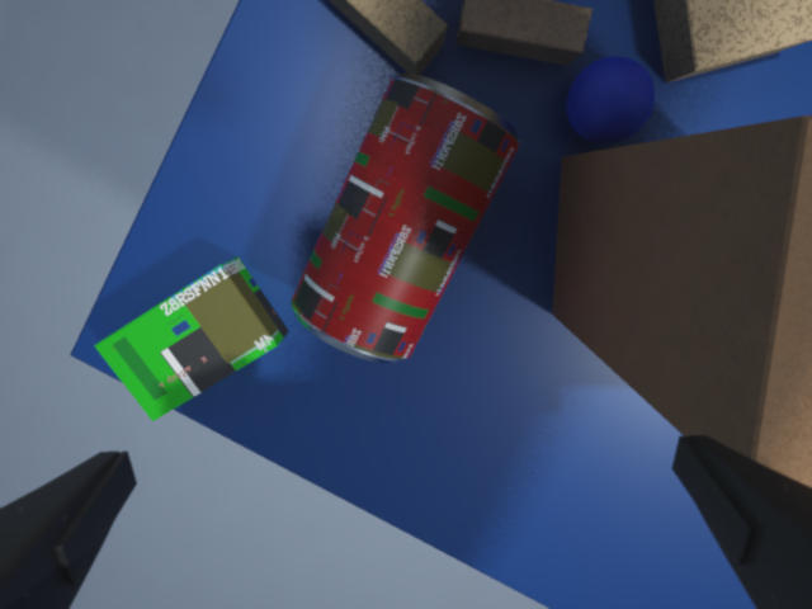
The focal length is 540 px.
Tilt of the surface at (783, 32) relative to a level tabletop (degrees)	0
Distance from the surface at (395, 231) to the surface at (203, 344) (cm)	12.3
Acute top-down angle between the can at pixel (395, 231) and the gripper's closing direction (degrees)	63
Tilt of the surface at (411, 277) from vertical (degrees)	66
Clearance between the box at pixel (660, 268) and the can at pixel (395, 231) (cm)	3.0
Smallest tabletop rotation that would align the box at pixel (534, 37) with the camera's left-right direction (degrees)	10
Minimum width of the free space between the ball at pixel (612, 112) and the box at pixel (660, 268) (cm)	0.5
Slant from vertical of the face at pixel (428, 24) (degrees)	90
